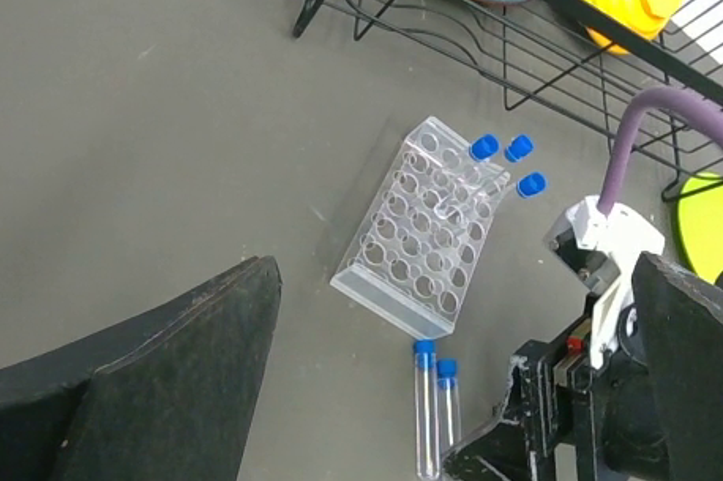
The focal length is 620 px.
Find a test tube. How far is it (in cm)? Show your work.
Location: (427, 410)
Endpoints: (425, 341), (427, 480)
Size in the image = sqrt((427 - 425)^2 + (480 - 341)^2) = 139 px
Actual size ≈ 8.2 cm
Depth = focal length * actual size / size in the image = 620 * 8.2 / 139 = 36.6 cm
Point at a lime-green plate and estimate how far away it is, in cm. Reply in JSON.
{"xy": [720, 229], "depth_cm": 63.0}
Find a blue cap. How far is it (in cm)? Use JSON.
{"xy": [521, 147], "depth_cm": 39.2}
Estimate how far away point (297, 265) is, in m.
0.376
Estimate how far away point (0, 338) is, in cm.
28.3
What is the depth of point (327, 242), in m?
0.392
